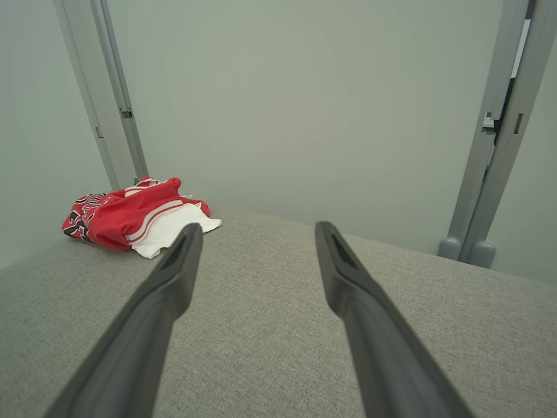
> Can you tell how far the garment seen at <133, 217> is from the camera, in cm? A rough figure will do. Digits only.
36
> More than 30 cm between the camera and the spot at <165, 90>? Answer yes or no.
yes
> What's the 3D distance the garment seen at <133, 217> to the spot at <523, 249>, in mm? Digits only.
688
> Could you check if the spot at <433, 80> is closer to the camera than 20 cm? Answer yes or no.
no
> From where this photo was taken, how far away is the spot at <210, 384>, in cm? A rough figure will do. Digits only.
22
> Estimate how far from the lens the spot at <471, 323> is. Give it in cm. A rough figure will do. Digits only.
27
